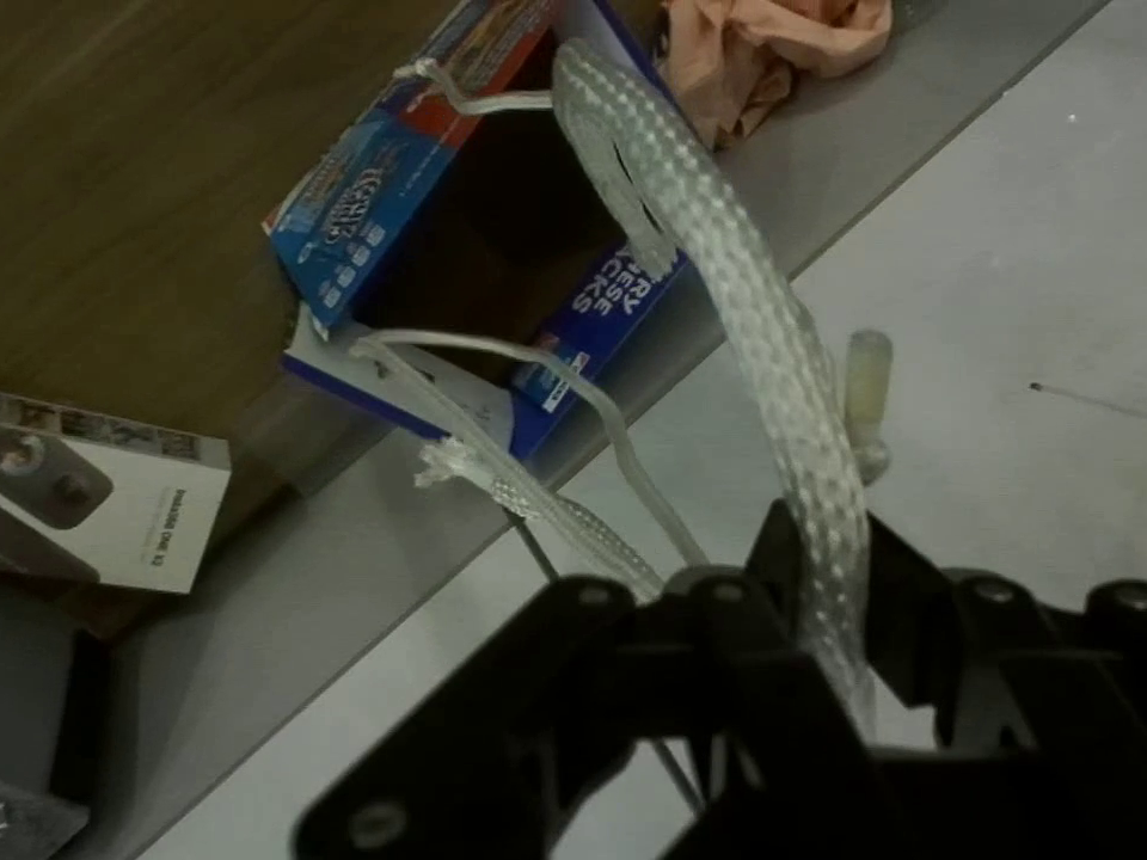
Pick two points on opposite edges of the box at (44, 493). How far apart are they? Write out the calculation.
Actual size ≈ 12.2 cm
Edge pixels: (29, 575), (62, 407)
Size in pixels = √((62 − 29)² + (575 − 407)²) = 171 px
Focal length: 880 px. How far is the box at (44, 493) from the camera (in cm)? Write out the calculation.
Depth = focal length × actual size ÷ size in pixels = 880 × 12.2 ÷ 171 = 62.8 cm
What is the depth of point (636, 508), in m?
0.541
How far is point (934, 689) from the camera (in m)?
0.124
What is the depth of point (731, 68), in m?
0.737
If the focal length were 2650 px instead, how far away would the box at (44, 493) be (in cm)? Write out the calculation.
Depth = focal length × actual size ÷ size in pixels = 2650 × 12.2 ÷ 171 = 189.1 cm
